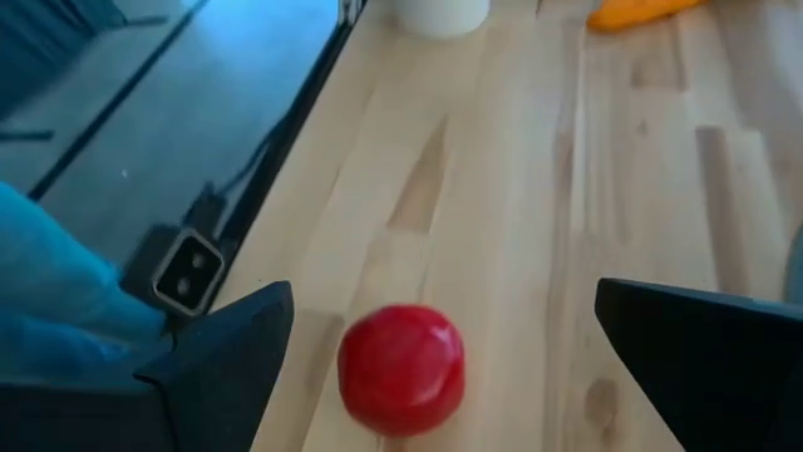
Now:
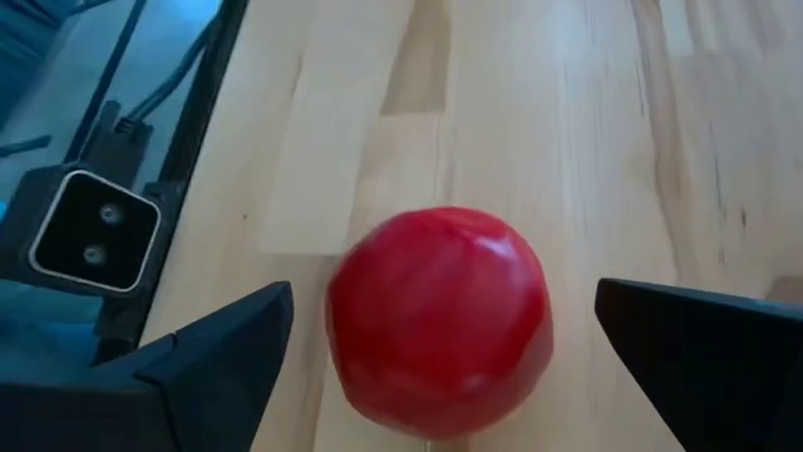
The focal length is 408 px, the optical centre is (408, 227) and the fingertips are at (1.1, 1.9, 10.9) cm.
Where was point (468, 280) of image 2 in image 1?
[422, 350]
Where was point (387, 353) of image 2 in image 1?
[373, 384]
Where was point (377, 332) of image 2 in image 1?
[369, 372]
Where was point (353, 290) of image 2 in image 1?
[359, 347]
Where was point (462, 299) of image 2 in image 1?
[418, 358]
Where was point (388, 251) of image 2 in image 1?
[381, 327]
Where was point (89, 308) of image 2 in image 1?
[153, 321]
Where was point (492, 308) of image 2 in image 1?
[433, 366]
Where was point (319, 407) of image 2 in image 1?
[315, 407]
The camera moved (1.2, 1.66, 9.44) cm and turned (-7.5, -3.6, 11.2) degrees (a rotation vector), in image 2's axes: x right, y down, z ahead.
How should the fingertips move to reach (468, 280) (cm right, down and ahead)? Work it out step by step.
Match in image 1: (422, 350)
Lens distortion: small
Without the rotation = (422, 350) rotated by (7.5, 3.6, -11.2) degrees = (465, 287)
Parallax in y = 287 - 280 = 7 px, too small to triangulate
Depth ≈ 10.2 cm
Right of the camera = (x - centre x) × depth / focal length = (468 - 408) × 10.2 / 408 = 1.5 cm
Down from the camera = (y - centre y) × depth / focal length = (280 - 227) × 10.2 / 408 = 1.3 cm
From the fingertips = (right, down, depth) - fingertips = (1.5, 1.3, 10.2) - (1.1, 1.9, 10.9) = (0.4, -0.6, -0.7) cm
Between the fingers? yes
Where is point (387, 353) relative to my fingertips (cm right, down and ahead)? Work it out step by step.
Match in image 1: (373, 384)
Lens distortion: small
Without the rotation = (373, 384) rotated by (7.5, 3.6, -11.2) degrees = (424, 327)
Parallax in x = 424 - 387 = 37 px
Pixels from centre = 424 - 408 = 16 px
Depth = (focal length × move right - pixels from centre × move ahead) / parallax = (408 × 1.2 - 16 × 9.44) / 37 = (489.6 - 151.04) / 37 = 338.56 / 37 = 9.2 cm
Right of the camera = (x - centre x) × depth / focal length = (387 - 408) × 9.2 / 408 = -0.5 cm
Down from the camera = (y - centre y) × depth / focal length = (353 - 227) × 9.2 / 408 = 2.8 cm
From the fingertips = (right, down, depth) - fingertips = (-0.5, 2.8, 9.2) - (1.1, 1.9, 10.9) = (-1.6, 0.9, -1.7) cm
Between the fingers? yes
